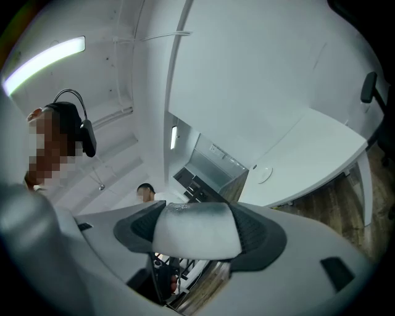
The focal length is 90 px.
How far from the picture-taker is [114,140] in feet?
7.50

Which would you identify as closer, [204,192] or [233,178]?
[204,192]

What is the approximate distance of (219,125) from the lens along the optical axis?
101.9 centimetres

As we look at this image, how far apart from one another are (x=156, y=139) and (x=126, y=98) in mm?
1264

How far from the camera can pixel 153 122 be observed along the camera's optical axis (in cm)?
170.8

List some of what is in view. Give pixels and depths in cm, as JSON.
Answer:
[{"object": "small white round plate", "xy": [264, 175], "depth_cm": 61.4}]

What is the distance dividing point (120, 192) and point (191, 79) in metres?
5.54

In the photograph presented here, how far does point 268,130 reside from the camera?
72.4cm

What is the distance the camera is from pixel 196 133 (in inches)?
156.56

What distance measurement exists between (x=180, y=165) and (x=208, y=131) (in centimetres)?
433.7

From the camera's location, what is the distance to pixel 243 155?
3.382 ft

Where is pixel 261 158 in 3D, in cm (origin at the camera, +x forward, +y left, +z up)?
(88.0, -68.6, -2.2)

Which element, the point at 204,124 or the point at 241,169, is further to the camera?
the point at 241,169

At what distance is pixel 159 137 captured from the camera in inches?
73.95

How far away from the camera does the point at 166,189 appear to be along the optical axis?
15.079 feet

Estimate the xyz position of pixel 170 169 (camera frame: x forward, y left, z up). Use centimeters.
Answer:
(502.4, 150.3, -70.3)

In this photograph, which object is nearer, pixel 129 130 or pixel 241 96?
pixel 241 96

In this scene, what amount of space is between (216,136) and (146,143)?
2276 mm
